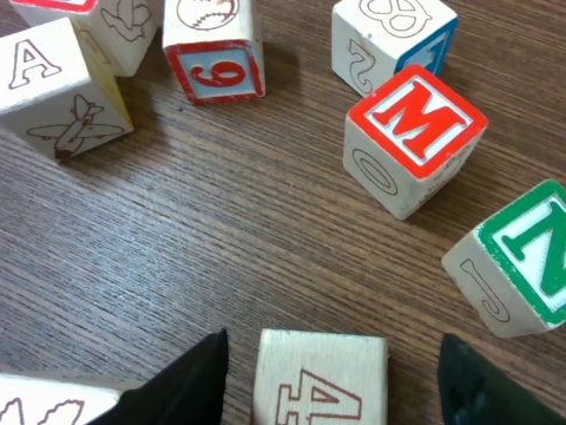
In the wrist view, how should the gripper be shifted to sit in line with the dog-picture cube at (54, 100), in cm? A rough figure will do. Just the number. Count right and up as positive. -8, 5
Estimate the camera's range to the dog-picture cube at (54, 100). Give it in cm. A rough figure will do. Just the number. 11
